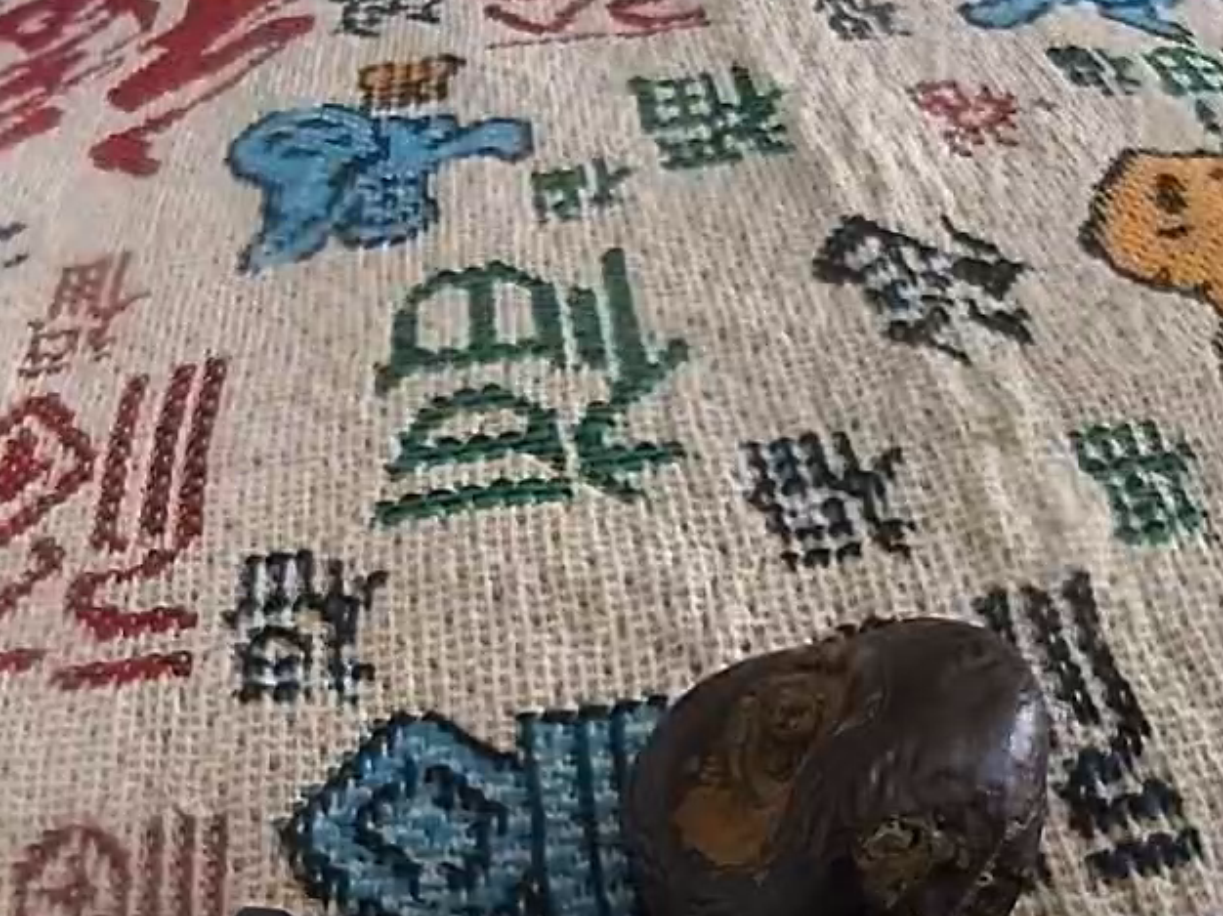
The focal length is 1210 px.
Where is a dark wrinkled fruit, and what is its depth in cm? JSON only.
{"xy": [841, 821], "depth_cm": 9.8}
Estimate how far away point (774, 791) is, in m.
0.10
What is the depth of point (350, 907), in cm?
12.1
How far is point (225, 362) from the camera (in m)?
0.17
